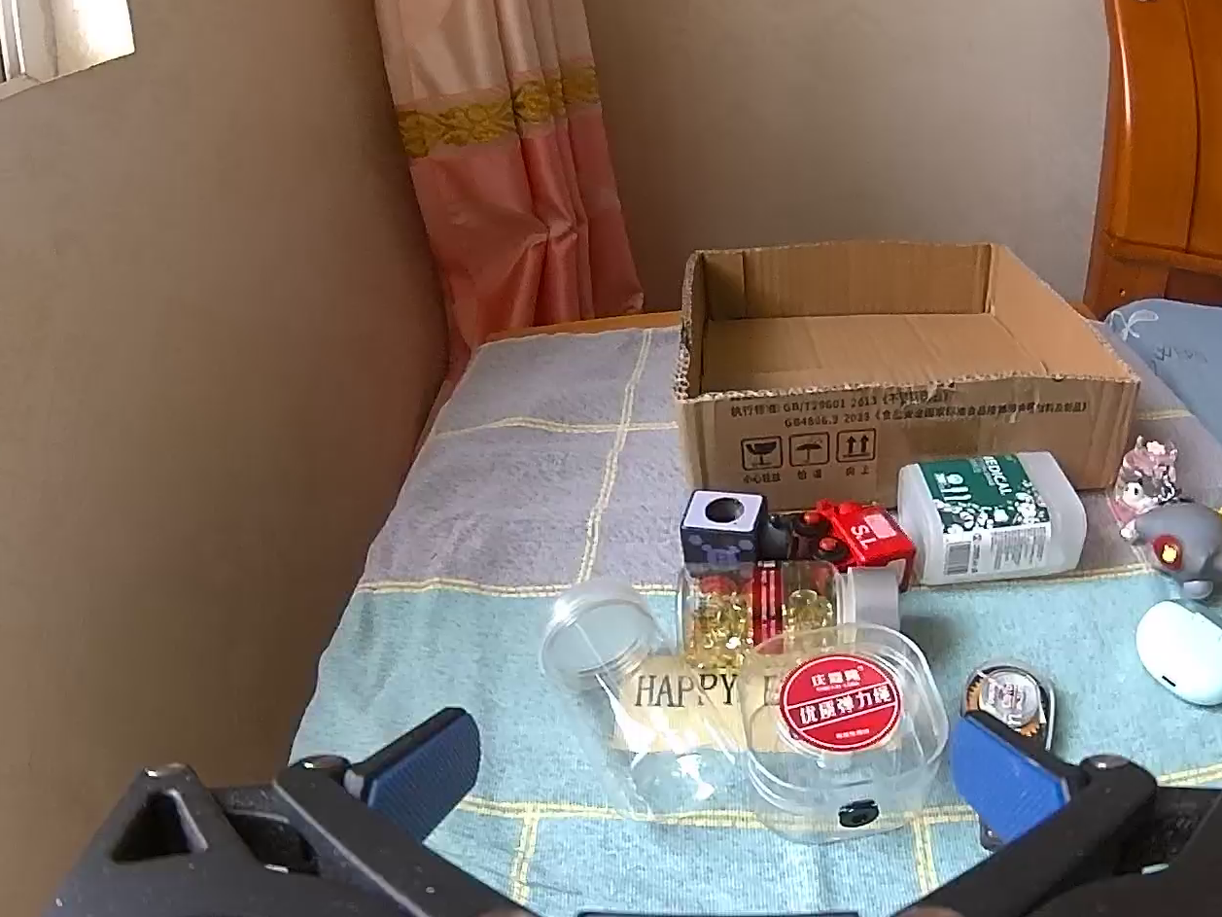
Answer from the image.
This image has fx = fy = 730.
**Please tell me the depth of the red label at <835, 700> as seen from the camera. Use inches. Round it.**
10 in

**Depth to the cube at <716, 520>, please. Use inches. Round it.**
13 in

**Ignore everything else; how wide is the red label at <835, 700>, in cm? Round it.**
4 cm

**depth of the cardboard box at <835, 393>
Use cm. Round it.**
34 cm

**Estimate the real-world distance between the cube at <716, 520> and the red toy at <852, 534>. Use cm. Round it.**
7 cm

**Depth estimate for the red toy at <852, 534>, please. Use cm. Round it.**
34 cm

